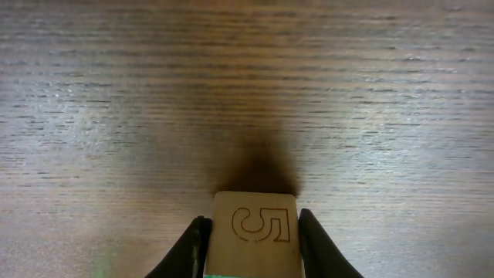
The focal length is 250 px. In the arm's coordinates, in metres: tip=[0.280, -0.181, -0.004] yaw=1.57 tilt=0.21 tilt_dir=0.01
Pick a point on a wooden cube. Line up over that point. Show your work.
Wooden cube: pixel (255, 249)
Spot straight below the gripper: (245, 207)
Error right in the image: about 0.003 m
Error up in the image: about 0.011 m, ignoring height (the point only appears below the landing spot because of the viewpoint)
Image right, in the arm's axes = (cos(yaw), sin(yaw)) = (cos(1.57), sin(1.57)) = (0.001, 1.000)
Image up, in the arm's axes = (-sin(yaw), cos(yaw)) = (-1.000, 0.001)
Move = error right * image right + error up * image up = 0.003 * (0.001, 1.000) + 0.011 * (-1.000, 0.001) = (-0.011, 0.003) m
Goal = tip + move = (0.280, -0.181) + (-0.011, 0.003) = (0.269, -0.178) m
Length of the move = sqrt((-0.011)^2 + 0.003^2) = 0.011 m
Lined up already (within 0.02 m)? 0.011 < 0.02, so yes
